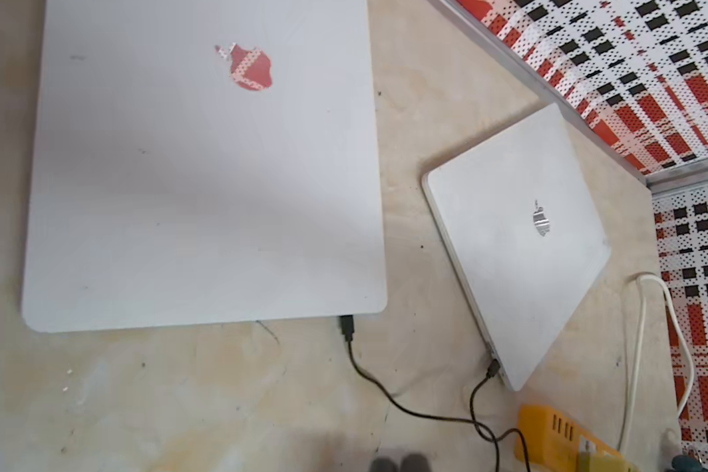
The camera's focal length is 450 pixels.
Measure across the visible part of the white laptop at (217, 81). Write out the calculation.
Actual size ≈ 21.6 cm
Edges: (41, 81), (371, 81)
Size in the image = 371 - 41 = 330 px
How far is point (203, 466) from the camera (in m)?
0.243
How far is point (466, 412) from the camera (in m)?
0.389
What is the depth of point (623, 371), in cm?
61.5
